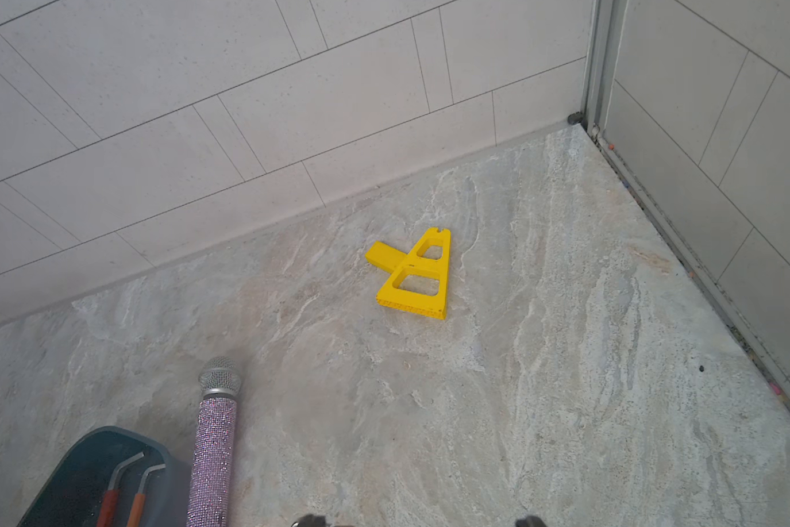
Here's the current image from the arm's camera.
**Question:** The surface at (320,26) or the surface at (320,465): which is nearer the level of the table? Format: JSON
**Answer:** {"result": "surface at (320,465)"}

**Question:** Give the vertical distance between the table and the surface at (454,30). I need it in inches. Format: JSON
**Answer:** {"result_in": 6.6}

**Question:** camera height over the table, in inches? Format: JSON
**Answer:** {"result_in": 16.2}

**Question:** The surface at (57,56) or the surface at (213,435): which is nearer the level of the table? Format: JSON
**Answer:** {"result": "surface at (213,435)"}

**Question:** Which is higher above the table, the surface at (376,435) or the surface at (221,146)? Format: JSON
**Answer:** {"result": "surface at (221,146)"}

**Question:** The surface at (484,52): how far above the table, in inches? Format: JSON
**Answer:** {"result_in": 5.2}

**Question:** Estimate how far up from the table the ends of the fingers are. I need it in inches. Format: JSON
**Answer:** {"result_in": 12.1}

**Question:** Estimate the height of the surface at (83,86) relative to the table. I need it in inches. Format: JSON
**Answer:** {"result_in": 9.9}

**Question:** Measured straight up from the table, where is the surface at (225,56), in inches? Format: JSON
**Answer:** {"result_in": 9.0}

